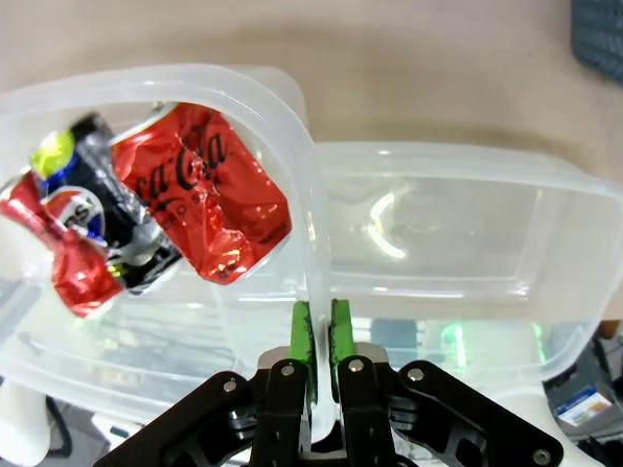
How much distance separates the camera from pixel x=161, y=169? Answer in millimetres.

162 millimetres

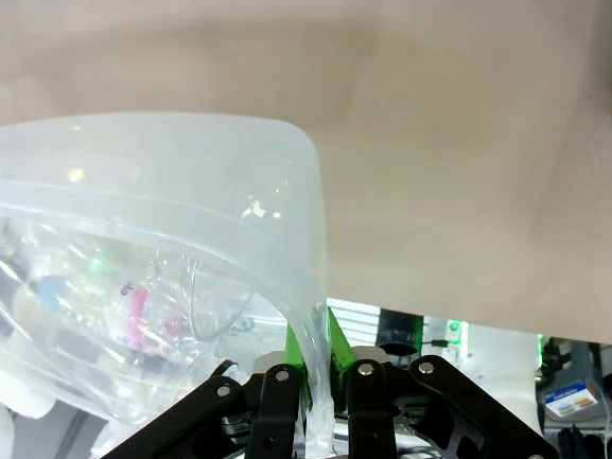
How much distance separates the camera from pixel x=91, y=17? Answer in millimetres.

275 millimetres

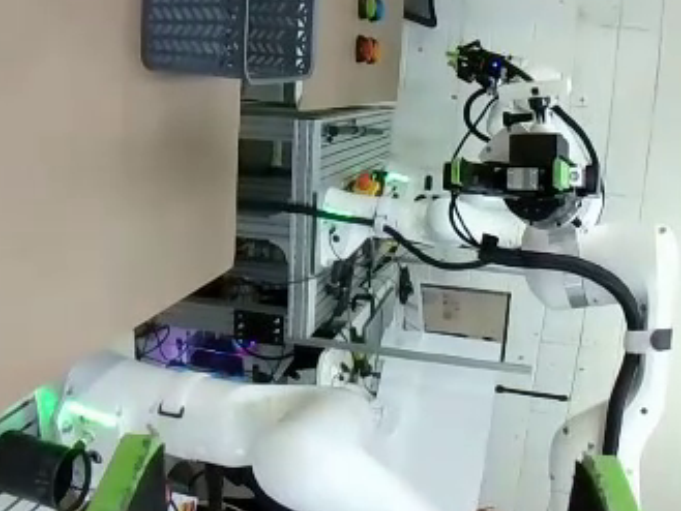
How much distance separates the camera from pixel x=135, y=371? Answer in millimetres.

940 millimetres

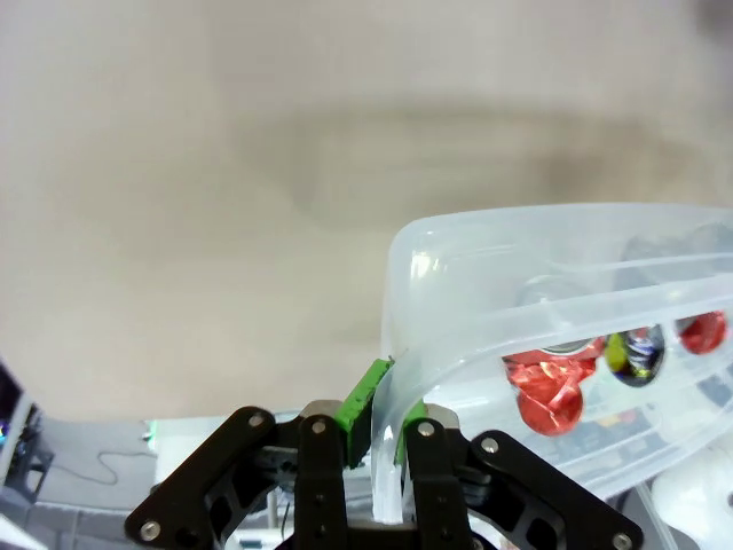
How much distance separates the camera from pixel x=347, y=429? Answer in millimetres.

113 millimetres

